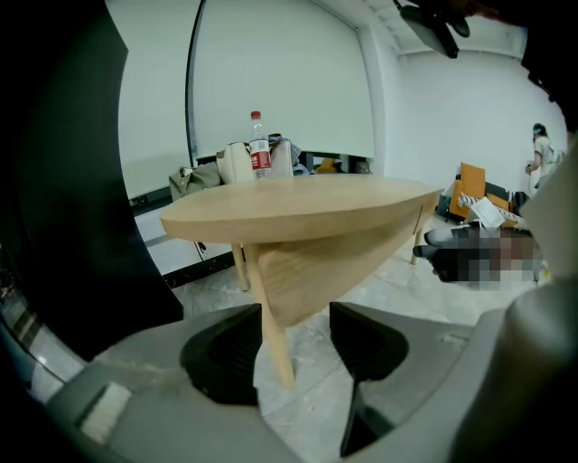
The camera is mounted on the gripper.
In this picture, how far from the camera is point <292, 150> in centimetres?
Approx. 59.6 cm.
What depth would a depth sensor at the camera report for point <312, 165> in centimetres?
Approx. 101.1 cm.
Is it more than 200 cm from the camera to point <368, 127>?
No.
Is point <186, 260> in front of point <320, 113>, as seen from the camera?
Yes.
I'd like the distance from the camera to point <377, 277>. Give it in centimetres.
Approx. 59.0 cm.
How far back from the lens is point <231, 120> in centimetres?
Approx. 60.8 cm.
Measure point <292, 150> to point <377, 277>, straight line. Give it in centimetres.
Approx. 74.3 cm.
